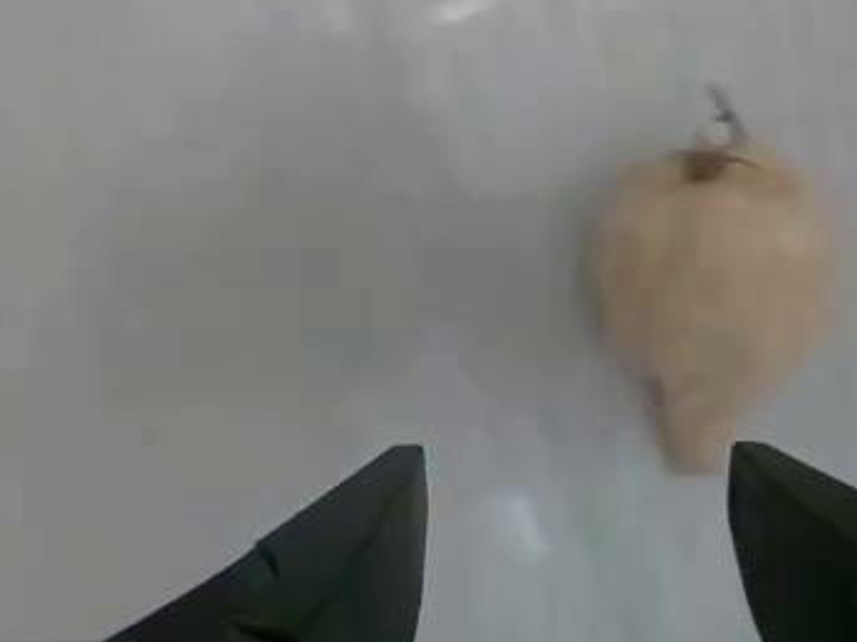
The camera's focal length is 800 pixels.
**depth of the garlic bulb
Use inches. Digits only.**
4.9

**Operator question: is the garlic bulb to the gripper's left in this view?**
no

